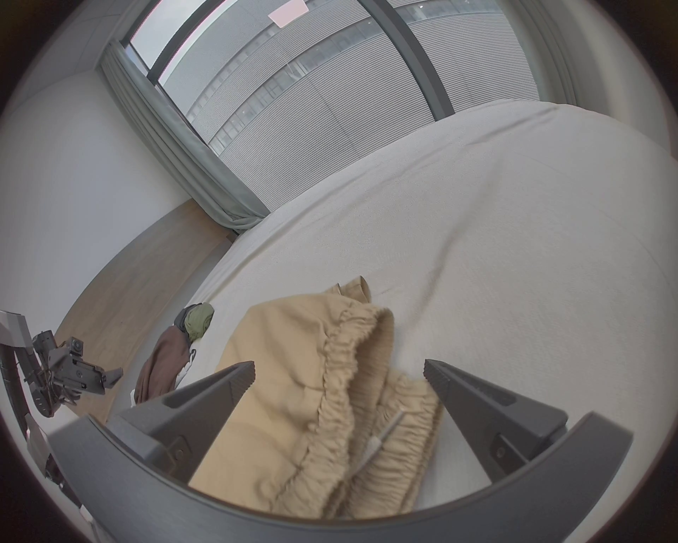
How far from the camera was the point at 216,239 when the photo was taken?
44.61 inches

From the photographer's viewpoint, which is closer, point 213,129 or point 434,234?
point 434,234

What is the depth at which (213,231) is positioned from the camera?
112.8 centimetres

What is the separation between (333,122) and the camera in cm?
90.5

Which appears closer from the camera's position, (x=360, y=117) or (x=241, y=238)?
(x=360, y=117)

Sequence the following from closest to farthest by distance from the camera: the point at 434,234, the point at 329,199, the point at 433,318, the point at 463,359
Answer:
1. the point at 463,359
2. the point at 433,318
3. the point at 434,234
4. the point at 329,199

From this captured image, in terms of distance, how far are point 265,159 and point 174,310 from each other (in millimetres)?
1073

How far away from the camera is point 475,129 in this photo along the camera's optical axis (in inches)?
14.22

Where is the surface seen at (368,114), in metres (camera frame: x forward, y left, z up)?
(0.860, -0.174, 0.922)

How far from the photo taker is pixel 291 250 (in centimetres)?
40.6

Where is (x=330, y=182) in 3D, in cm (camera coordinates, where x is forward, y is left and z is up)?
(78.3, 3.6, 40.6)

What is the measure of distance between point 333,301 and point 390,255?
0.107 meters

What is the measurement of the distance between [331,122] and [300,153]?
26.8 centimetres

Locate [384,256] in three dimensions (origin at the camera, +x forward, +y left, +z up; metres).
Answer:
(0.214, -0.055, 0.018)

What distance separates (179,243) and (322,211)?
3.335ft

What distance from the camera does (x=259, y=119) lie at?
2.913 ft

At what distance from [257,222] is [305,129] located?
69.0 cm

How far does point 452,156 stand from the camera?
0.992ft

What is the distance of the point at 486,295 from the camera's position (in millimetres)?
114

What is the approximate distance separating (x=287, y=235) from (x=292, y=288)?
0.918 feet

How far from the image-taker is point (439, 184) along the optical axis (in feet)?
0.844

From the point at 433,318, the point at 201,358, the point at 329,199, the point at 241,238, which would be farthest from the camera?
the point at 241,238

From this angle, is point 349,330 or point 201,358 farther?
point 201,358
